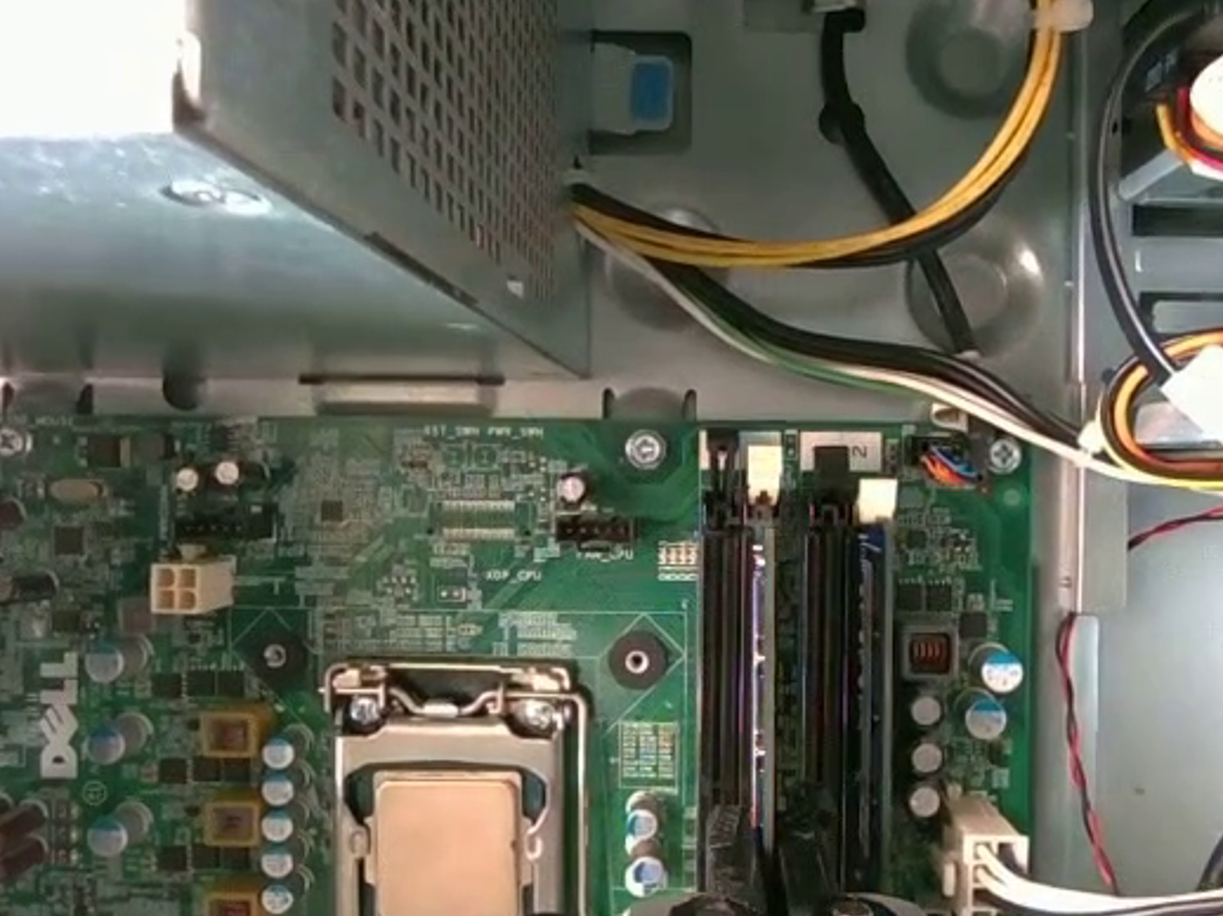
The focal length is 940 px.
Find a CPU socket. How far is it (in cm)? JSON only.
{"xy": [461, 820], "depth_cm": 18.7}
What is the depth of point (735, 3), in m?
0.200
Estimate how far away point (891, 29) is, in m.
0.199
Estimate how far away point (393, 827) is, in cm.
18.7
